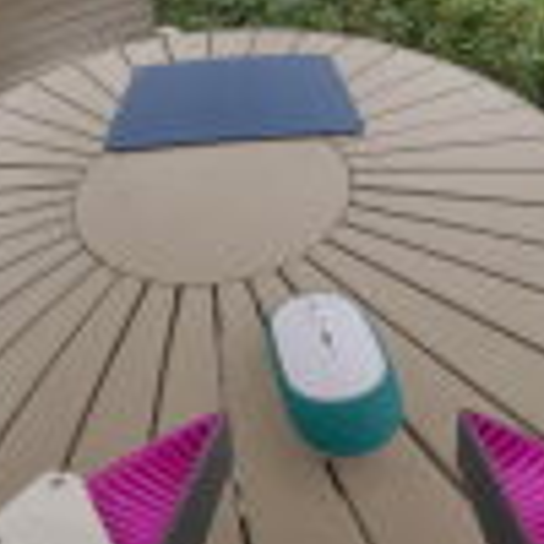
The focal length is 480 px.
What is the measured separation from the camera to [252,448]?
0.770 ft

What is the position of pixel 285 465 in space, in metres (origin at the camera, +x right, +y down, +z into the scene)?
(0.004, 0.098, 0.228)

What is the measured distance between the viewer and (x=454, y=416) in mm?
238

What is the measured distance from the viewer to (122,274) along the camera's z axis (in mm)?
321

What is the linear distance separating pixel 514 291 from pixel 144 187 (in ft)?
0.983

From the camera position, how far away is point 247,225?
0.351 metres

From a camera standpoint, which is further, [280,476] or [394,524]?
[280,476]

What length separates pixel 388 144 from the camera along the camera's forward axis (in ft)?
1.392

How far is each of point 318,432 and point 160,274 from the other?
6.23 inches

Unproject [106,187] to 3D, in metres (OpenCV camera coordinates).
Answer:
(-0.145, -0.069, 0.389)

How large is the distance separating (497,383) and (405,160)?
22.9 centimetres

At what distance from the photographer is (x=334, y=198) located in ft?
1.216

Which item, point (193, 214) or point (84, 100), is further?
point (84, 100)

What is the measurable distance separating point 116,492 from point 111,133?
40.8 centimetres

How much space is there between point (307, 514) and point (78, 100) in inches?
19.85

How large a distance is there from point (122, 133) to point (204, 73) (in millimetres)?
153

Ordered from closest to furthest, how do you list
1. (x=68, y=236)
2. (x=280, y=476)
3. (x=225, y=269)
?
(x=280, y=476) < (x=225, y=269) < (x=68, y=236)

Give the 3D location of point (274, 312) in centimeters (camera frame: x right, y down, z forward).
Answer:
(0.1, 2.3, 27.4)

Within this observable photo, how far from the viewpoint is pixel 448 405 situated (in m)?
0.244

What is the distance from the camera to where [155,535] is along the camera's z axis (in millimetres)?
93

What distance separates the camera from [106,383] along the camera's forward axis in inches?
10.26

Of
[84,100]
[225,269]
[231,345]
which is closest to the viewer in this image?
[231,345]
